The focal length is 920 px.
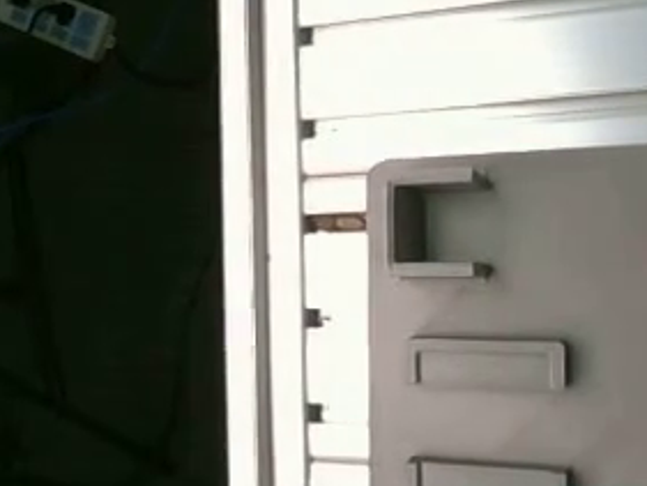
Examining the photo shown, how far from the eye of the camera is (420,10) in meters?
0.344

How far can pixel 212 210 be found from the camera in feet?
3.733

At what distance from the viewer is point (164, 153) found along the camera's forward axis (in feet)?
3.798

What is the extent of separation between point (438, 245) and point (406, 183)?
37mm

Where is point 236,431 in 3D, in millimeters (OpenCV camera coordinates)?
(-34, 73, 352)

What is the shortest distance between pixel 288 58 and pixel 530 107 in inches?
3.57

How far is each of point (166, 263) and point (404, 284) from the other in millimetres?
849

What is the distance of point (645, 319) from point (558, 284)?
30mm

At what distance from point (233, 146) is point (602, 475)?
177 millimetres

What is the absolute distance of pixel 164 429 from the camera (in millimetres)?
1147

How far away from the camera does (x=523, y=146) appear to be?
1.103 ft

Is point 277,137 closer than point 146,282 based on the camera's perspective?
Yes

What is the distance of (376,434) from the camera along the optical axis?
33.6cm

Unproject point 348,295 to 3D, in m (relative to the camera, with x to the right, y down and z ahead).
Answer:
(0.009, 0.020, 0.347)

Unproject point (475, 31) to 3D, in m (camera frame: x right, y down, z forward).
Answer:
(0.054, -0.077, 0.340)

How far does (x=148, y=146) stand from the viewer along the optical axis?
1.164 metres

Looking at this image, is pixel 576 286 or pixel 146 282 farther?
pixel 146 282

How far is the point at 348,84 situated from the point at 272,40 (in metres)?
0.034

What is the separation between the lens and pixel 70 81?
47.04 inches

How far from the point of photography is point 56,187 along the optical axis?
119.6cm

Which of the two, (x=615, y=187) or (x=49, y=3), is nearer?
(x=615, y=187)
